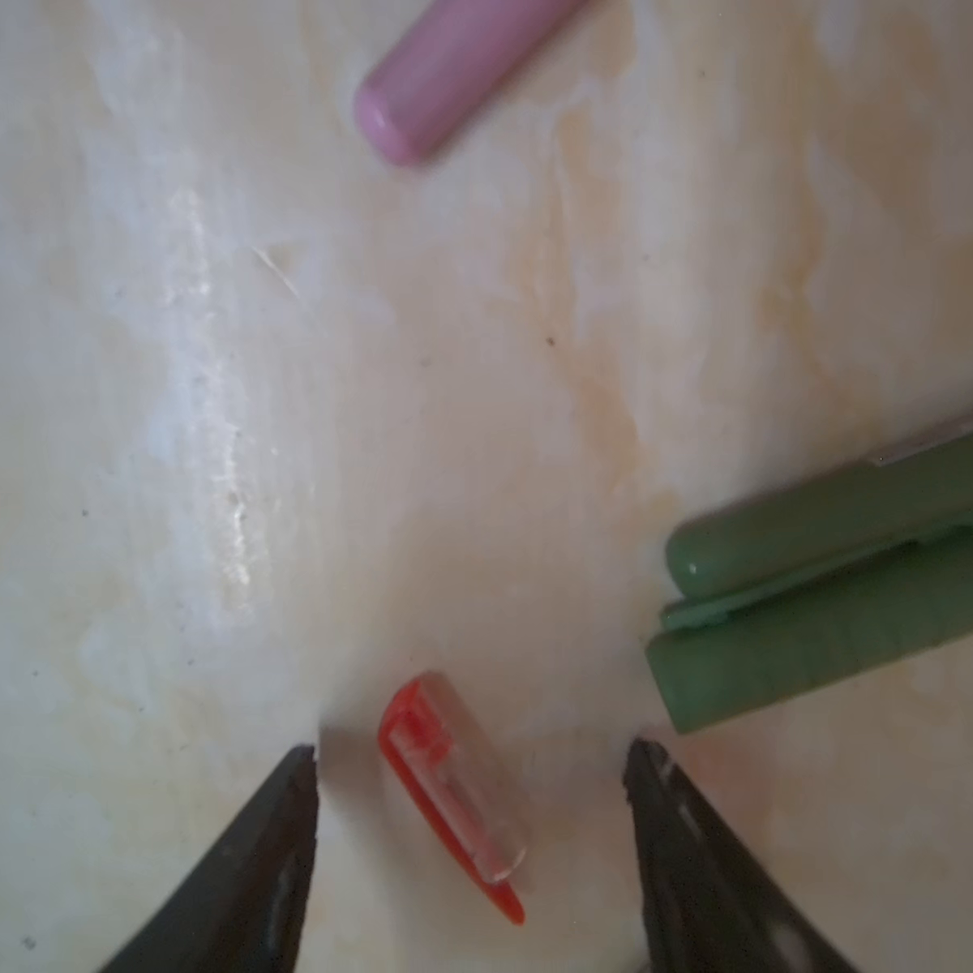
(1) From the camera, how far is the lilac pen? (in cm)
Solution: About 6.4 cm
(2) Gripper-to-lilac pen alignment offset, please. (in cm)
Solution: 0.1 cm right; 10.0 cm up
